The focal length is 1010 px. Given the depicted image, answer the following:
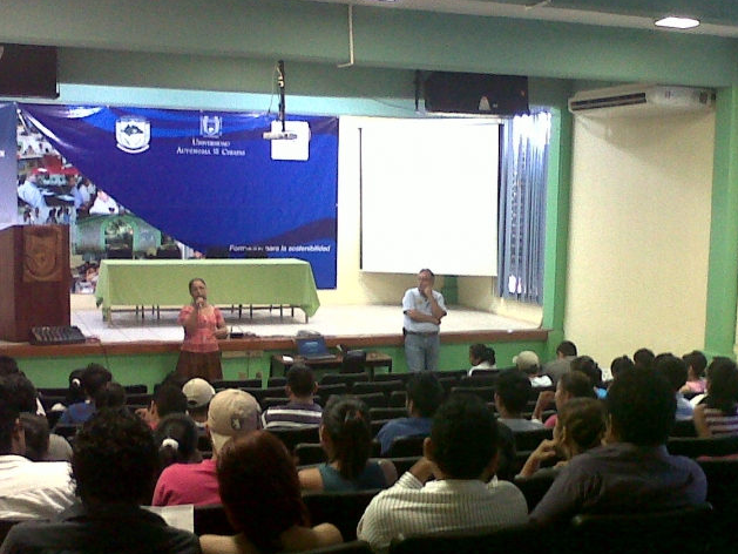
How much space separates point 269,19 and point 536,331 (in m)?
4.74

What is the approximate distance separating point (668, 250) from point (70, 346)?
17.8 feet

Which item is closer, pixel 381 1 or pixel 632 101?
pixel 381 1

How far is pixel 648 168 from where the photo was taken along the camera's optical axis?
953 cm

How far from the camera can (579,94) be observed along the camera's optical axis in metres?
9.97

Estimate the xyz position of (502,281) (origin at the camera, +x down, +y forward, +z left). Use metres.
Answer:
(0.05, 12.47, -1.66)

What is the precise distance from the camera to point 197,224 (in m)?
12.7

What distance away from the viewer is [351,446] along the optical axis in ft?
9.72

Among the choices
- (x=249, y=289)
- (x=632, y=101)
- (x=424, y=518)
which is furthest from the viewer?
(x=249, y=289)

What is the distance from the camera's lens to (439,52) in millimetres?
7790

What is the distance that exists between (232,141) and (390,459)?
32.3 ft

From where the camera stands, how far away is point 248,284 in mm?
11264

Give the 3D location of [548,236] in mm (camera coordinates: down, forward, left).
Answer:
(-436, 10824, -1935)

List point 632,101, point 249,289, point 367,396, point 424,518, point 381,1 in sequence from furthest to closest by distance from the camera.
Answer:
1. point 249,289
2. point 632,101
3. point 381,1
4. point 367,396
5. point 424,518

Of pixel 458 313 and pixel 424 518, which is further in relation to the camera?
pixel 458 313

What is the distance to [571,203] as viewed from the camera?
10.7 meters

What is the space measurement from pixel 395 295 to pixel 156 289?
12.6ft

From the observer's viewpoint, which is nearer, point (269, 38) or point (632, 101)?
point (269, 38)

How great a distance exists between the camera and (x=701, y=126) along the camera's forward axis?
8919mm

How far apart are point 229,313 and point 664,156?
527cm

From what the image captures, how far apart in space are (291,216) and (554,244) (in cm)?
385

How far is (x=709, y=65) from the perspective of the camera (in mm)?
8467

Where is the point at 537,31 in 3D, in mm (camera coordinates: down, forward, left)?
(-1958, 8058, -1348)
